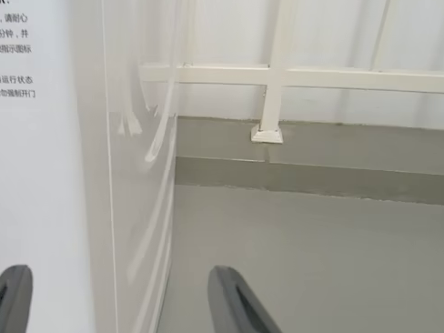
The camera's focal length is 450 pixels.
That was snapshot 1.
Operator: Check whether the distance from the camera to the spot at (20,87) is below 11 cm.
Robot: No
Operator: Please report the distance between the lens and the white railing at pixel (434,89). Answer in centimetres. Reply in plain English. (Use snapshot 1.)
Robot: Around 103.9 cm.
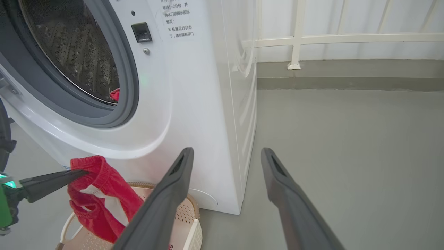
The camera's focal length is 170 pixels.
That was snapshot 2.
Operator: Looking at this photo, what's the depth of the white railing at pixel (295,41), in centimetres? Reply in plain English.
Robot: Roughly 85.5 cm.
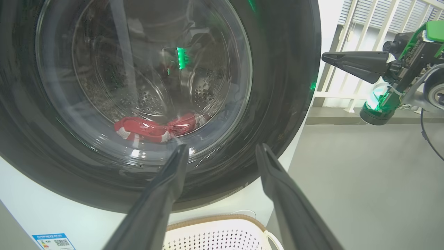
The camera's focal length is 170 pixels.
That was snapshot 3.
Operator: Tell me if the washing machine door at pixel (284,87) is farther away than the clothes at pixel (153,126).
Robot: No
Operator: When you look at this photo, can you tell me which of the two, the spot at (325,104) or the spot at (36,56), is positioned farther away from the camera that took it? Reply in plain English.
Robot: That would be the spot at (325,104).
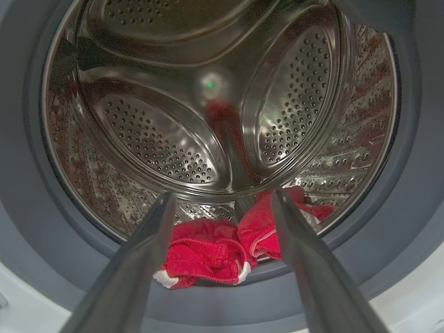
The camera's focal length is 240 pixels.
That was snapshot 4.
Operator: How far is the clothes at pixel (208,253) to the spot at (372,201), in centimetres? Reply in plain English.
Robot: That's roughly 17.3 cm.
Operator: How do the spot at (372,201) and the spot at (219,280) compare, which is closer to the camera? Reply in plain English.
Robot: The spot at (372,201) sits closer.
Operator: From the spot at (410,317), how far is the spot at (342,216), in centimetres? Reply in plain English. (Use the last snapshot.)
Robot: It's about 10.9 cm.
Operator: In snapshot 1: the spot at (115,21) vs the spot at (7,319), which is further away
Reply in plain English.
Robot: It would be the spot at (115,21).
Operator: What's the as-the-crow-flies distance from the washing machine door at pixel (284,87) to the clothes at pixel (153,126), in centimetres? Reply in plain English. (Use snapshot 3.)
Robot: I get 27.3 cm.
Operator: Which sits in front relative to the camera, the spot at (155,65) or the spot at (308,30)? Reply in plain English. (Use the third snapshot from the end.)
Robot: The closer one is the spot at (155,65).
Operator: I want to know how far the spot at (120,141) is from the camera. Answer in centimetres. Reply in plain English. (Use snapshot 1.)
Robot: The depth is 27.3 cm.
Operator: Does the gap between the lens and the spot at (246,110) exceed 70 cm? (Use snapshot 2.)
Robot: No
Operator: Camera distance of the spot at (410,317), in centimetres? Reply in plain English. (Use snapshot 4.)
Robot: About 22.3 cm from the camera.
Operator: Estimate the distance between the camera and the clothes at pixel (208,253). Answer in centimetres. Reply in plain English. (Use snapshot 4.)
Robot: The clothes at pixel (208,253) sit about 26.5 cm away.
